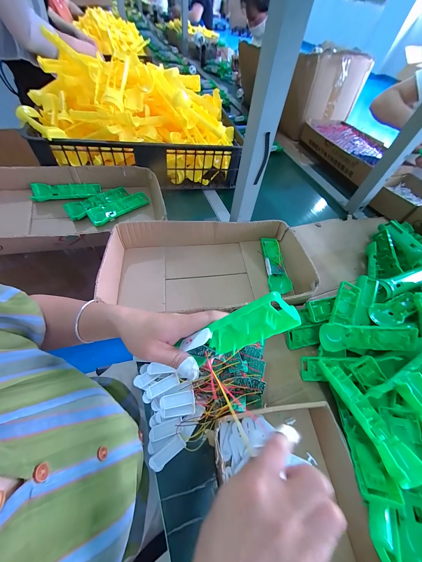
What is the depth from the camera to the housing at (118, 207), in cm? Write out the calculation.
Opposite edges: (89, 219), (149, 198)
Real size parallel to the image plane ≈ 17.3 cm
Apparent size = √((149 − 89)² + (219 − 198)²) = 64 px
Focal length ≈ 200 px
Depth = focal length × real size ÷ apparent size = 200 × 17.3 ÷ 64 = 54.1 cm
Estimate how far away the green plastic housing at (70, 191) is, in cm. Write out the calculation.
Opposite edges: (31, 192), (101, 192)
Real size parallel to the image plane ≈ 18.8 cm
Apparent size = 101 − 31 = 70 px
Depth = focal length × real size ÷ apparent size = 200 × 18.8 ÷ 70 = 53.7 cm
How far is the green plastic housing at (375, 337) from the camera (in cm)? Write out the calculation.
Opposite edges: (319, 336), (418, 341)
Real size parallel to the image plane ≈ 18.0 cm
Apparent size = √((418 − 319)² + (341 − 336)²) = 99 px
Depth = focal length × real size ÷ apparent size = 200 × 18.0 ÷ 99 = 36.4 cm
